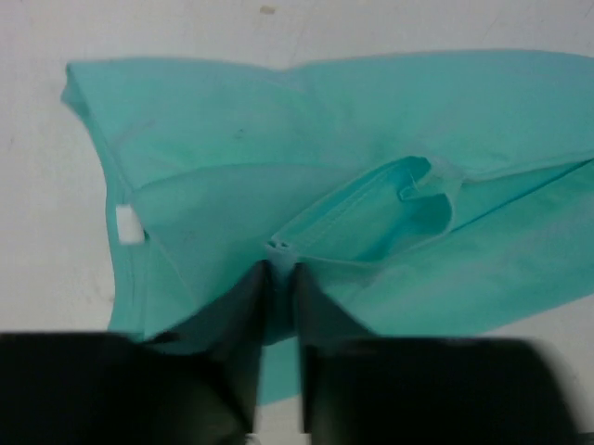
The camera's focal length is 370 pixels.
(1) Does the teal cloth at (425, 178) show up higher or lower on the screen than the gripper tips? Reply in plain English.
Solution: In the shot, the teal cloth at (425, 178) appears higher than the gripper tips.
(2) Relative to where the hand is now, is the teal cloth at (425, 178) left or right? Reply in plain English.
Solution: Relative to the end effector, the teal cloth at (425, 178) falls on the right.
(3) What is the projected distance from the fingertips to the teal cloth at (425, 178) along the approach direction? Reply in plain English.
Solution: Along the tool axis, the teal cloth at (425, 178) sits beyond the tool tip by 10.8 centimeters.
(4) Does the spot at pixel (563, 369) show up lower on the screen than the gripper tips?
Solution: Yes.
